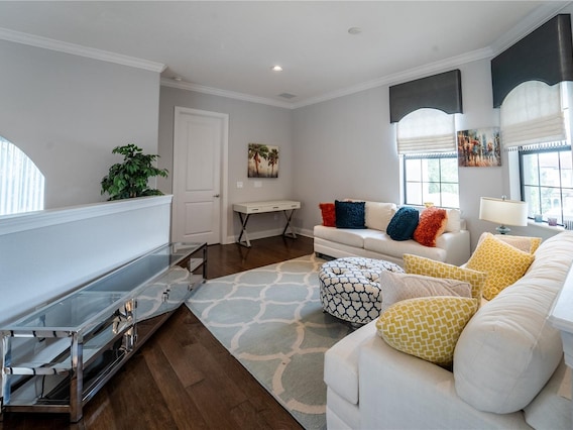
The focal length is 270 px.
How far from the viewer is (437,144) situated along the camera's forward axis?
12.4 feet

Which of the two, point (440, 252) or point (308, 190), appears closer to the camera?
point (440, 252)

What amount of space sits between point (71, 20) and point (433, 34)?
3.77 m

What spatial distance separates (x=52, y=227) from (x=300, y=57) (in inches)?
127

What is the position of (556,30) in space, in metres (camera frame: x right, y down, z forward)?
(2.38, -1.62, 2.33)

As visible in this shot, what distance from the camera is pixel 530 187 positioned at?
9.89 feet

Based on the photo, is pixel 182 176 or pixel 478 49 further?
pixel 182 176

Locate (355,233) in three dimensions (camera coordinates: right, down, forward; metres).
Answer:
(0.99, 0.27, 3.80)

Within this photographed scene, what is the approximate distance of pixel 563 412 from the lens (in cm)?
65

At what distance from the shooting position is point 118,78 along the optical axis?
3488mm

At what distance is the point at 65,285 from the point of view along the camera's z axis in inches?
78.1

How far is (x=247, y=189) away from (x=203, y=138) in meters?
1.25

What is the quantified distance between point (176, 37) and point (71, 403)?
3378mm

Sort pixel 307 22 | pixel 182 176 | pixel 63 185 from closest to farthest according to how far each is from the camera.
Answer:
pixel 307 22, pixel 63 185, pixel 182 176

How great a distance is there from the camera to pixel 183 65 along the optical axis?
375cm

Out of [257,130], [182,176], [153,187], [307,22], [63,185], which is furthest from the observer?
[257,130]

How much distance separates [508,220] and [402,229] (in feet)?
3.65

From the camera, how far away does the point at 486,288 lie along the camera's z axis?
1.72m

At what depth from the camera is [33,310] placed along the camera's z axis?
5.75 feet

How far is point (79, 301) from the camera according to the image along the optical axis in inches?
74.1

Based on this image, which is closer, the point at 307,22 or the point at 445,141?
the point at 307,22

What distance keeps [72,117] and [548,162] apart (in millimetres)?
5332

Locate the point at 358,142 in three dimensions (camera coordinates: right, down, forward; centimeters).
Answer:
(128, -127, 472)
